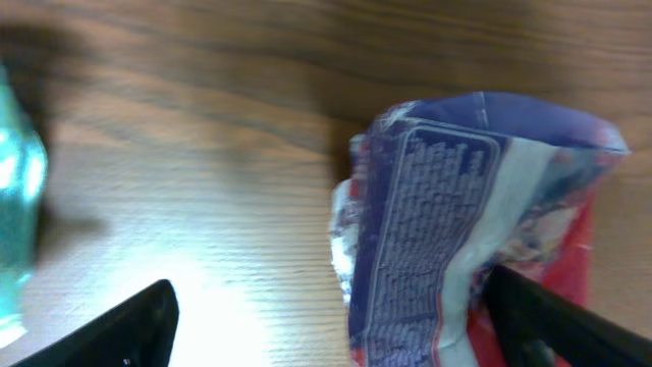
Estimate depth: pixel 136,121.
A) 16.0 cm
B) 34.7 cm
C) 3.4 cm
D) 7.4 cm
A
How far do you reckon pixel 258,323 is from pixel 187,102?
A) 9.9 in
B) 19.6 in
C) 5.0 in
C
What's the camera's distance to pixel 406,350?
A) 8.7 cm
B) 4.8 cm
A
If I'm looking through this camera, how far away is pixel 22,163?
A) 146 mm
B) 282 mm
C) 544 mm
A
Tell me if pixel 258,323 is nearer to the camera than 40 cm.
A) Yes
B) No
A
